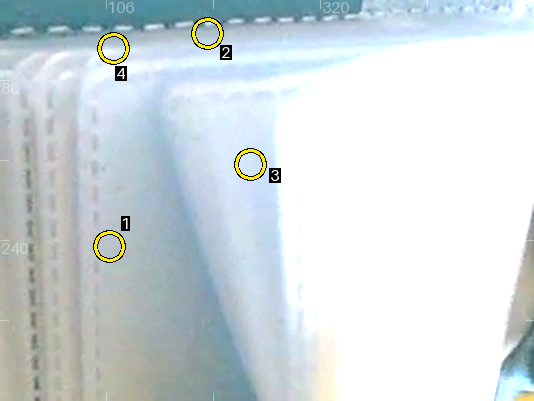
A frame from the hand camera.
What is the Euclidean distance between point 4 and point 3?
0.6 in.
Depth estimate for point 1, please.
2.7 in.
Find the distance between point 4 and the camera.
2.6 in.
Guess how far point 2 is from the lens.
3.0 in.
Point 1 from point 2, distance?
0.9 in.
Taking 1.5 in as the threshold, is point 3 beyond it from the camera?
Yes.
